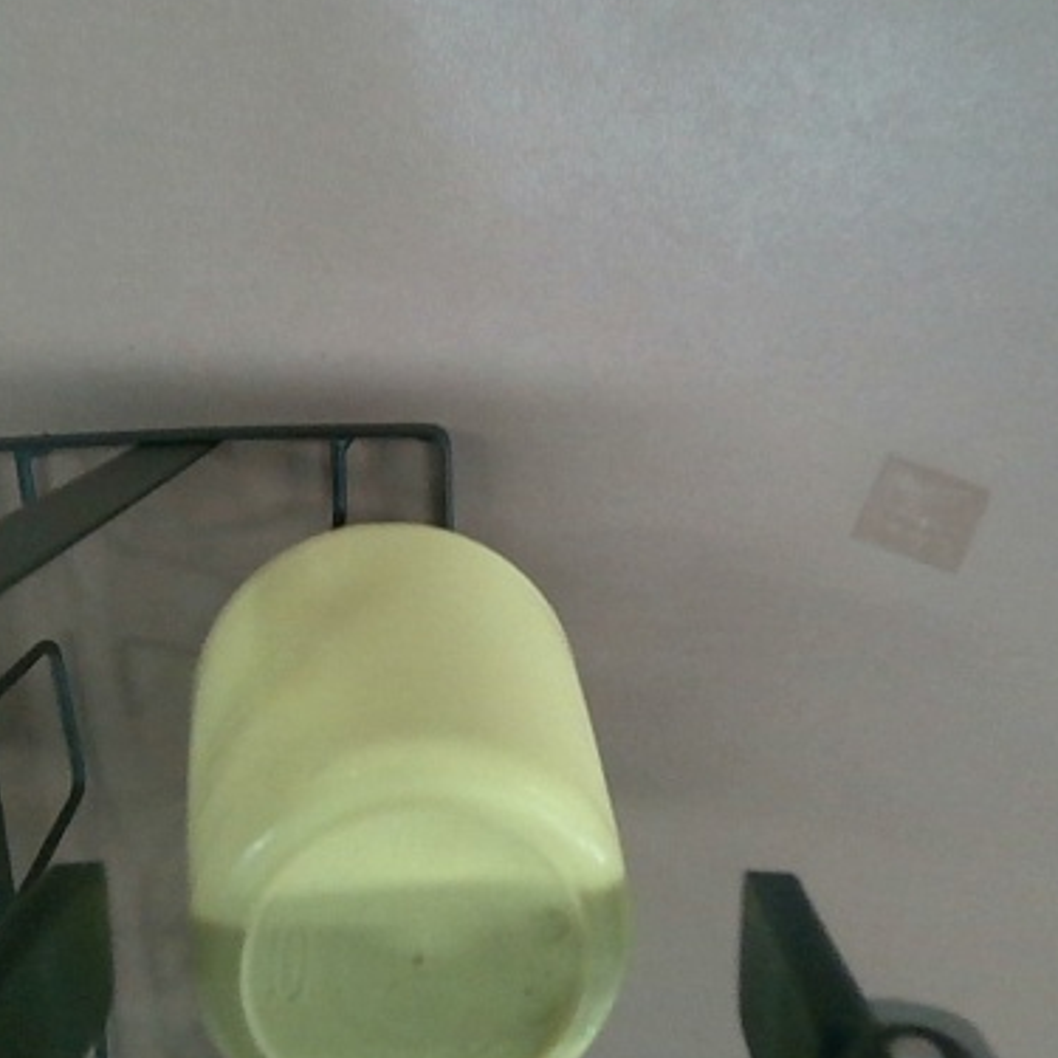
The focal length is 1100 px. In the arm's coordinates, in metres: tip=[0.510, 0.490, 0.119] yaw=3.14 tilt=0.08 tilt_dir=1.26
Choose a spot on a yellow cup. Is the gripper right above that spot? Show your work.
Yellow cup: at (402, 861)
Spot straight below the gripper: (437, 898)
Offset right in the image ≈ -0.003 m
Offset up in the image ≈ 0.019 m
Image right, in the arm's axes = (cos(yaw), sin(yaw)) = (cos(3.14), sin(3.14)) = (-1.000, 0.002)
Image up, in the arm's axes = (-sin(yaw), cos(yaw)) = (-0.002, -1.000)
Move = offset right × image right + offset up × image up = -0.003 × (-1.000, 0.002) + 0.019 × (-0.002, -1.000) = (0.003, -0.019) m
Target = tip + move = (0.510, 0.490) + (0.003, -0.019) = (0.513, 0.471) m
Length of the move = √(0.003² + (-0.019)²) = 0.019 m
Lined up (within 0.02 m)? 0.019 < 0.02, so yes
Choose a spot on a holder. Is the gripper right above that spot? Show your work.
Holder: at (165, 455)
Spot straight below the gripper: (437, 898)
Offset right in the image ≈ -0.073 m
Offset up in the image ≈ 0.052 m
Image right, in the arm's axes = (cos(yaw), sin(yaw)) = (cos(3.14), sin(3.14)) = (-1.000, 0.002)
Image up, in the arm's axes = (-sin(yaw), cos(yaw)) = (-0.002, -1.000)
Move = offset right × image right + offset up × image up = -0.073 × (-1.000, 0.002) + 0.052 × (-0.002, -1.000) = (0.073, -0.052) m
Target = tip + move = (0.510, 0.490) + (0.073, -0.052) = (0.583, 0.438) m
Length of the move = √(0.073² + (-0.052)²) = 0.090 m
Lined up (within 0.02 m)? 0.090 ≥ 0.02, so no
